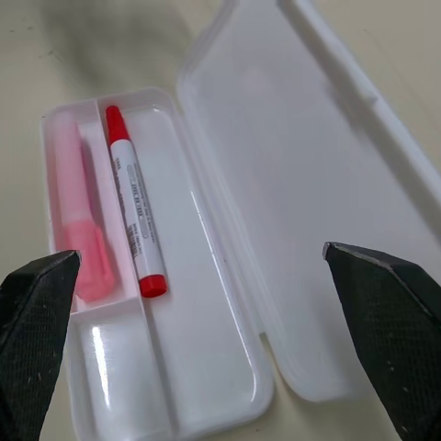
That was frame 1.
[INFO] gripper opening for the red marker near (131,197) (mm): 15
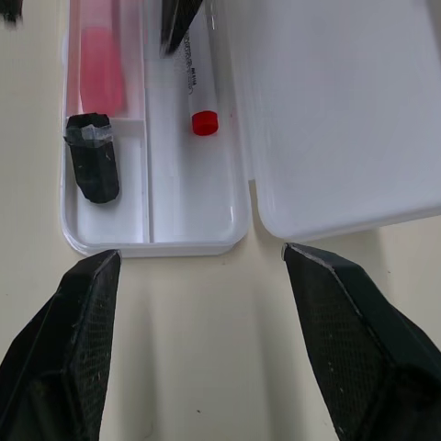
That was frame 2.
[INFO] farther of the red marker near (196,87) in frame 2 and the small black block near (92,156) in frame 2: red marker
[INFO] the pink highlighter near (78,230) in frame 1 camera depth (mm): 193
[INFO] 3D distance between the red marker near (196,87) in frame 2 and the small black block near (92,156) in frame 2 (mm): 69
